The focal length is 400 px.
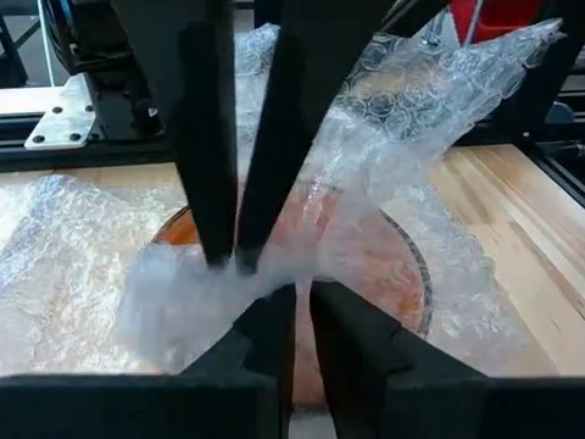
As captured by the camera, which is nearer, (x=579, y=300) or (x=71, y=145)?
(x=579, y=300)

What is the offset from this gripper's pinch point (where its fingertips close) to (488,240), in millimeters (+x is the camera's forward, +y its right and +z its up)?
(172, 132, 6)

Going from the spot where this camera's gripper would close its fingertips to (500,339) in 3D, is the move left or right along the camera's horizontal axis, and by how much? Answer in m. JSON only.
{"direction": "right", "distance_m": 0.111}

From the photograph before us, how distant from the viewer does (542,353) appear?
21.8 cm

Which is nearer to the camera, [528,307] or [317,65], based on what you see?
[317,65]

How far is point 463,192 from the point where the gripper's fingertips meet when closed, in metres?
0.254

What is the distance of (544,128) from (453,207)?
15.1 cm

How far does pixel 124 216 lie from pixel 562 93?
43.3 centimetres

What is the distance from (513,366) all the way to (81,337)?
0.234 meters

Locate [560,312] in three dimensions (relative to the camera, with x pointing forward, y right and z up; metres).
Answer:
(0.238, 0.156, -0.055)

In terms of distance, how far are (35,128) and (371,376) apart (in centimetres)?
38.0

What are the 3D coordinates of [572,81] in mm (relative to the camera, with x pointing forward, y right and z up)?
(434, 295, 146)

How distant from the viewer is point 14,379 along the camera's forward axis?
1.31 inches

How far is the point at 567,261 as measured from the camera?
270 millimetres

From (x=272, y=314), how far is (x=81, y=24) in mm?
279

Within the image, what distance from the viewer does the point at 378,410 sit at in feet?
0.197

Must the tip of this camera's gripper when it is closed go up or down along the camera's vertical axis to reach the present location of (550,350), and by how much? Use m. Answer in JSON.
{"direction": "down", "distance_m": 0.050}

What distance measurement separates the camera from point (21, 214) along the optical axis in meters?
0.284

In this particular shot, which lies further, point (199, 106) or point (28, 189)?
point (28, 189)

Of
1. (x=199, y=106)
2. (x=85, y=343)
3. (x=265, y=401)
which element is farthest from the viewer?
(x=85, y=343)

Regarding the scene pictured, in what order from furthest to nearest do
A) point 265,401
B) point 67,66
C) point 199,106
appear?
point 67,66 → point 199,106 → point 265,401

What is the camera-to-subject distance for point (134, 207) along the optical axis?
295 millimetres

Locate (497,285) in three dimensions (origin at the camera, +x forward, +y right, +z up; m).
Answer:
(0.251, 0.127, -0.041)

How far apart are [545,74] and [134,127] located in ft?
1.142

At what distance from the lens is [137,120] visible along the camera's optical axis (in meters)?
0.324

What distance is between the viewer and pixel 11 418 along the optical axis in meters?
0.034

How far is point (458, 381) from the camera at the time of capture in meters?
0.041
